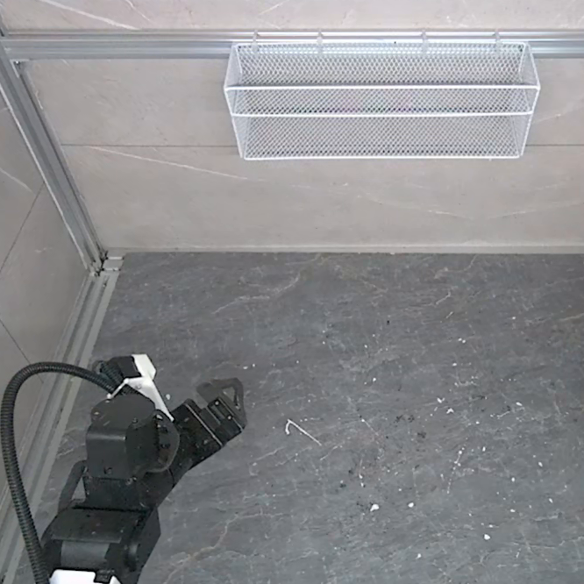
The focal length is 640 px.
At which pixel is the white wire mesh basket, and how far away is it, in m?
(420, 108), 0.957 m
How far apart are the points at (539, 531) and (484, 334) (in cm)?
34.9
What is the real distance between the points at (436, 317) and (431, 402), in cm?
17.3
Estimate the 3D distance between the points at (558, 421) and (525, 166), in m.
0.45
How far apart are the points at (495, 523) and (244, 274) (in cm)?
62.6
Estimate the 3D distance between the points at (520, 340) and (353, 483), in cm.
38.6
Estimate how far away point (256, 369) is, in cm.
106.4
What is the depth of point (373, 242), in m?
1.26
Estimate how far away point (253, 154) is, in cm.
97.0
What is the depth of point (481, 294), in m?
1.17
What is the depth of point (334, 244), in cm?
125.5
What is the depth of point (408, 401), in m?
1.03
